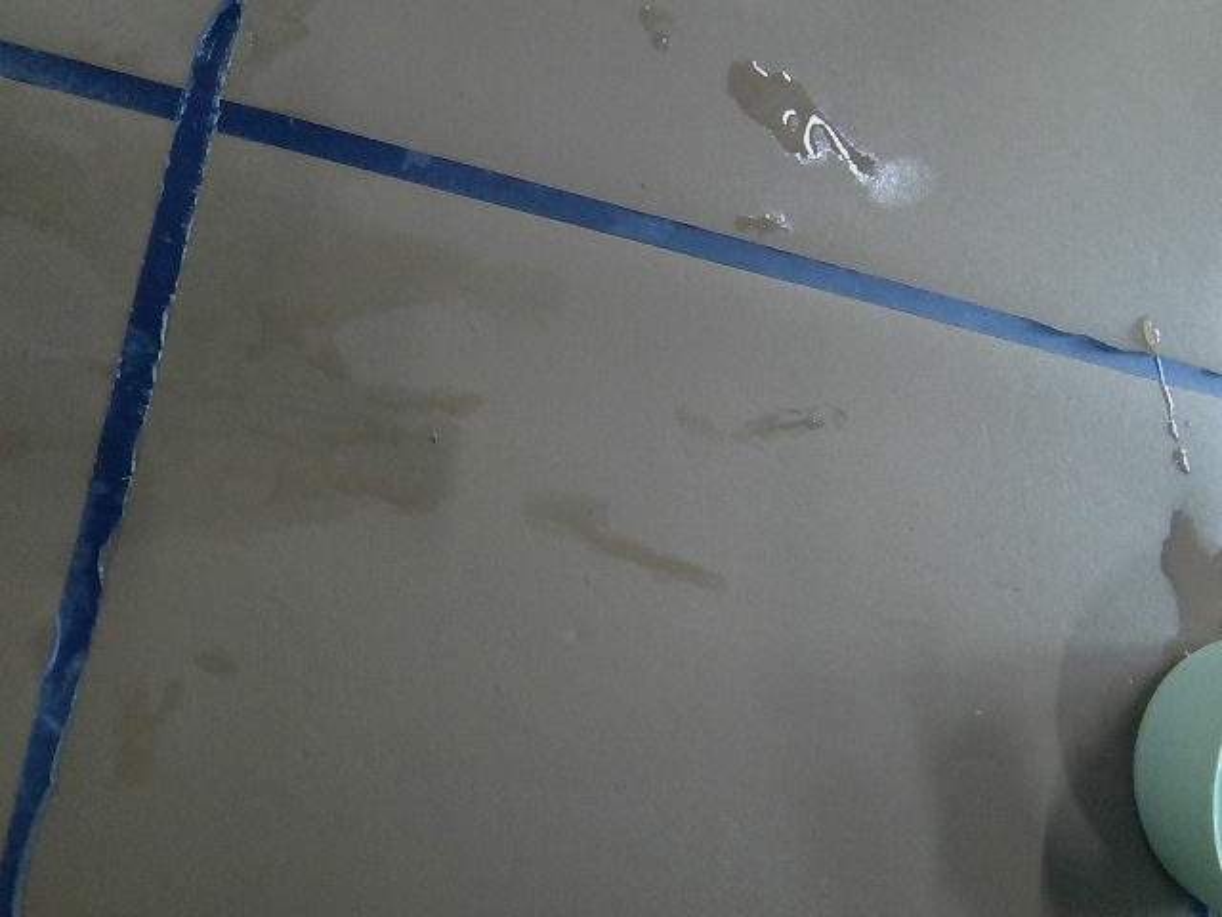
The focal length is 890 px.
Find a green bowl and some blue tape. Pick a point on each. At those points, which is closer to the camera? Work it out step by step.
Green bowl: at (1177, 759), depth ~ 30.3 cm
Blue tape: at (197, 106), depth ~ 25.5 cm
Compare the depths: 25.5 < 30.3
Closer to the camera: blue tape
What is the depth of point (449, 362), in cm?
27.0
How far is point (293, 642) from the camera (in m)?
0.254
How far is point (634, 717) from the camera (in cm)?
27.9
